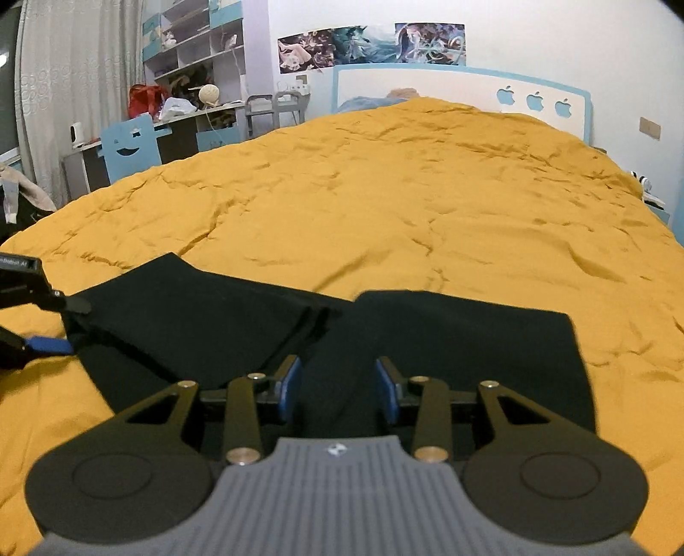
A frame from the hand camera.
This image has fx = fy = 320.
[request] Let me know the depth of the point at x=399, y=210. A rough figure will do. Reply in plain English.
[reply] In camera coordinates, the point at x=399, y=210 has a depth of 49 centimetres.
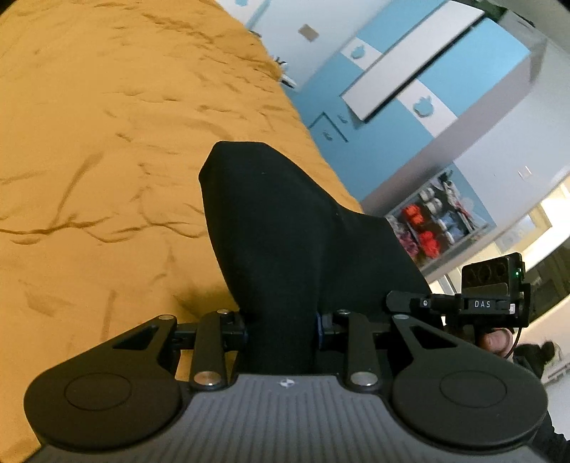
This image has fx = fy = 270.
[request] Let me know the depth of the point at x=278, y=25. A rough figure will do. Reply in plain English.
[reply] In camera coordinates, the point at x=278, y=25 has a depth of 154 centimetres.
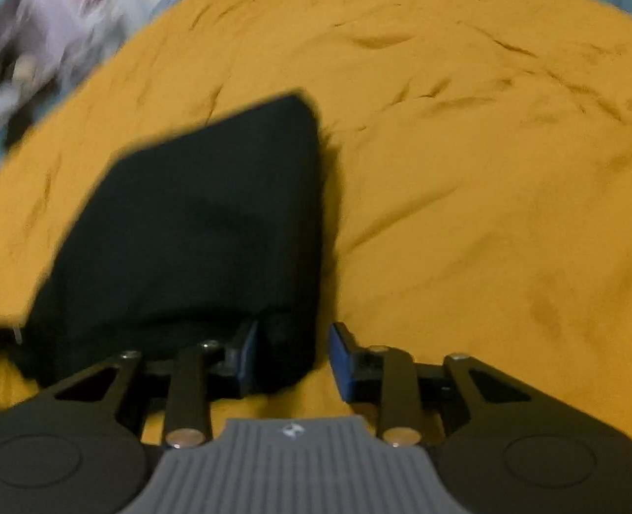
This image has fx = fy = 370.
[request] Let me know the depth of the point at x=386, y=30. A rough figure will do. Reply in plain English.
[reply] In camera coordinates, the point at x=386, y=30 has a depth of 38 centimetres.
